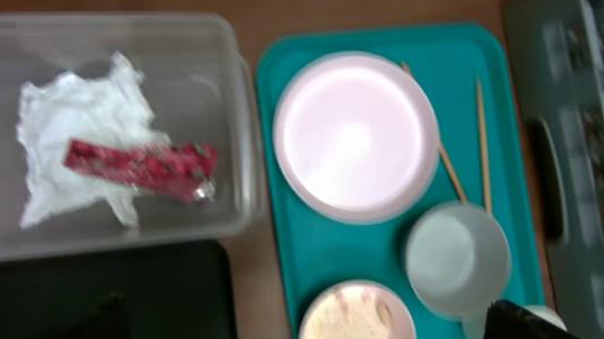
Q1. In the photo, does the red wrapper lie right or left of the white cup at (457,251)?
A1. left

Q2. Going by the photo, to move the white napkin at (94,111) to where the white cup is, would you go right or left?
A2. right

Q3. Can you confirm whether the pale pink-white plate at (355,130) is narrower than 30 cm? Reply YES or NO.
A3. YES

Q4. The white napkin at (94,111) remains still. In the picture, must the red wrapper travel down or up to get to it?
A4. up

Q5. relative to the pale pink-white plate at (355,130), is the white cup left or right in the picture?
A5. right

